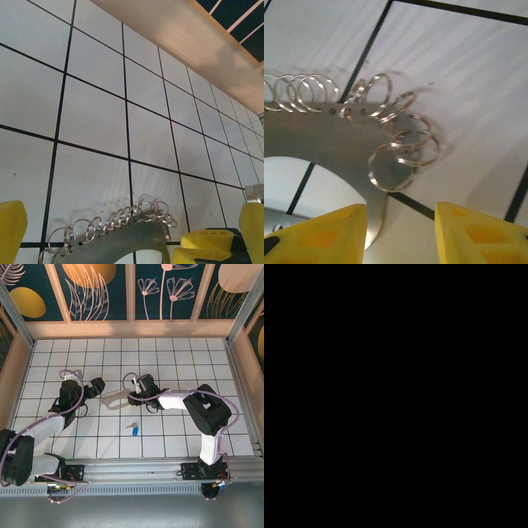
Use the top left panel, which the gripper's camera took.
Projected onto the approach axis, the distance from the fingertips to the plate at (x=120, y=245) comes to 8.2 centimetres.
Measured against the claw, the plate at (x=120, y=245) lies left.
